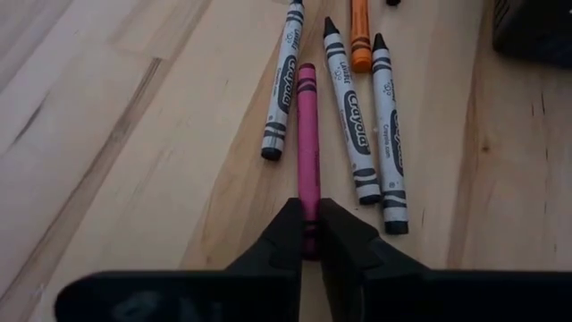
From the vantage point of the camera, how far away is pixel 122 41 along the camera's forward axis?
143mm

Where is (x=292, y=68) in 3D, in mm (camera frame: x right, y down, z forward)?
(2, -43, 130)

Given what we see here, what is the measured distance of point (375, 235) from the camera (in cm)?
7.4

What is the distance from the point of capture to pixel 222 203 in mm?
116

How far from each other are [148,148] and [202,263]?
0.179 feet

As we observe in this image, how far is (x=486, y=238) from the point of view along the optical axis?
110 mm

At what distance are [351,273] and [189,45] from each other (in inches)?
5.06

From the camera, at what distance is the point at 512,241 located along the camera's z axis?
11.0 centimetres

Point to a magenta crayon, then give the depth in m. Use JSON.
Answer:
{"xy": [307, 134], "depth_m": 0.119}

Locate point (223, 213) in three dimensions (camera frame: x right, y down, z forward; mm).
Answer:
(-25, 20, 115)

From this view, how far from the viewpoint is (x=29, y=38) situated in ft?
0.472

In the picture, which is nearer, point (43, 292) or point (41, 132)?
point (43, 292)

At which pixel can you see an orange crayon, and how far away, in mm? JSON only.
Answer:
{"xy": [359, 33], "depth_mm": 135}

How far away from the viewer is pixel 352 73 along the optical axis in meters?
0.135

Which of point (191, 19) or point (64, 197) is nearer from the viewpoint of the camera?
point (64, 197)

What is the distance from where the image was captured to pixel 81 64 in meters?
0.139

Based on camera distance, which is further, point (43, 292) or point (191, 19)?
point (191, 19)

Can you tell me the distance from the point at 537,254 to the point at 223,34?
164 mm

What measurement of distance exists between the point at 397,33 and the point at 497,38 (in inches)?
1.71
